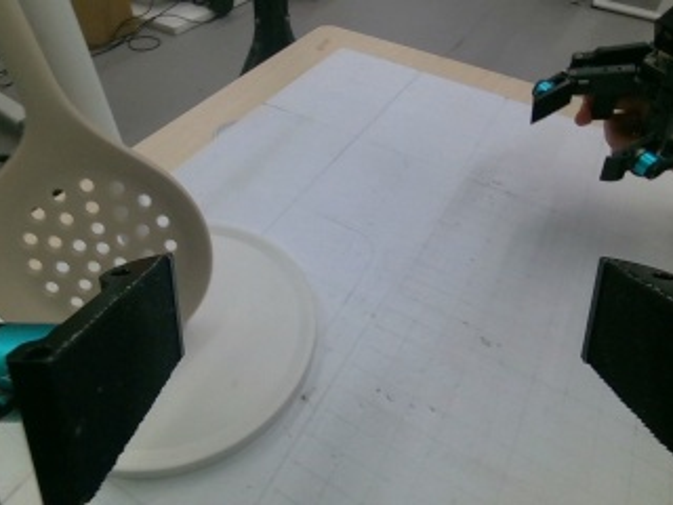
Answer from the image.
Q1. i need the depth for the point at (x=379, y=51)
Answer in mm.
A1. It's about 709 mm away.

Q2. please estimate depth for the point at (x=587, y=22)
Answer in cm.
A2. Close to 239.7 cm.

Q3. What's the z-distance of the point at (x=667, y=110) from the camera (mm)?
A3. About 328 mm.

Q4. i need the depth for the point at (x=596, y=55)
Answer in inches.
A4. The camera is 15.0 in from the point at (x=596, y=55).

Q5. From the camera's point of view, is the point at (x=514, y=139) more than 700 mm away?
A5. No

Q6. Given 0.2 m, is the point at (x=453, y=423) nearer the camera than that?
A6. No

